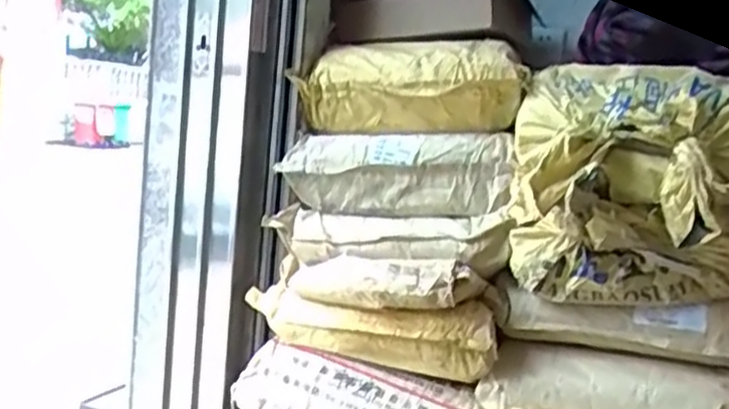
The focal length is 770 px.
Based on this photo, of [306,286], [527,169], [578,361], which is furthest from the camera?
[306,286]

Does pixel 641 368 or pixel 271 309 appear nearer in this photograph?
pixel 641 368

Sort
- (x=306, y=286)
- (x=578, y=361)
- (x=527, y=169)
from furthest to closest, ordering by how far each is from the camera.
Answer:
(x=306, y=286) → (x=578, y=361) → (x=527, y=169)

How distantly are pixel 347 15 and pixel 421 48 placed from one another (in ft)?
0.747

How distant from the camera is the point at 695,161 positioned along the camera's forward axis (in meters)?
1.061

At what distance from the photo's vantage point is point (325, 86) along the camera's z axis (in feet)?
4.303

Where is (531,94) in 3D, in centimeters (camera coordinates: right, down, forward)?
(26.5, -17.4, 121.1)

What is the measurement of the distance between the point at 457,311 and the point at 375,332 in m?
0.150

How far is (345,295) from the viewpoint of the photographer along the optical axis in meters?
1.285

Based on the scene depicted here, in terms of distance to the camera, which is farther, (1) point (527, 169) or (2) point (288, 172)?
(2) point (288, 172)

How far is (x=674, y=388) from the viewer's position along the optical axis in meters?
1.176

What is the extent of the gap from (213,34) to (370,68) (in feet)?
0.935

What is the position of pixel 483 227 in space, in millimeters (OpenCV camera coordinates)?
(189, 36, 1215)

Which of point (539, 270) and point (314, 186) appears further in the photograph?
point (314, 186)

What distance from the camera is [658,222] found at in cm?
109.2

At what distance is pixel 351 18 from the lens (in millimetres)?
1410

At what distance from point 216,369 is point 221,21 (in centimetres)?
62.0

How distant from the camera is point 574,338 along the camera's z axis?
1.237 metres

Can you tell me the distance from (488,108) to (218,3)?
49.4 centimetres

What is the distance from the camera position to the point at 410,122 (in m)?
1.331

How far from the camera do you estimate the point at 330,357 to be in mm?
1311

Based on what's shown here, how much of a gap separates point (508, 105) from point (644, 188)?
0.248 m

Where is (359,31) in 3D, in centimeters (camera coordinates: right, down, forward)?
(-0.8, -31.3, 138.2)
